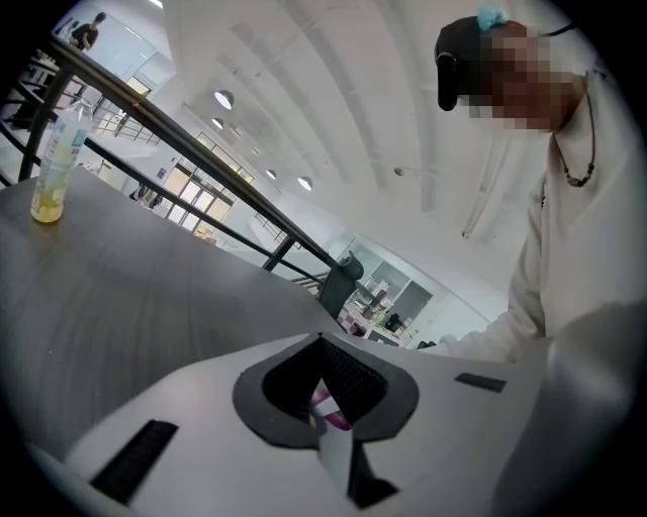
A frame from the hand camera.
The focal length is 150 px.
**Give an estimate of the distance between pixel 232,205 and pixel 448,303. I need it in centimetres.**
roughly 892.1 centimetres

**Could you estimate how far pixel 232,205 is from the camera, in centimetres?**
673.0 centimetres from the camera.

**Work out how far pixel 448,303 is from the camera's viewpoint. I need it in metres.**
Close to 2.564 metres.

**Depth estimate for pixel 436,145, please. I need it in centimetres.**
Its depth is about 194.3 centimetres.

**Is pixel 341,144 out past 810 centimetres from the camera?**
no

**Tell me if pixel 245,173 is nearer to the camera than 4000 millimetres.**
no

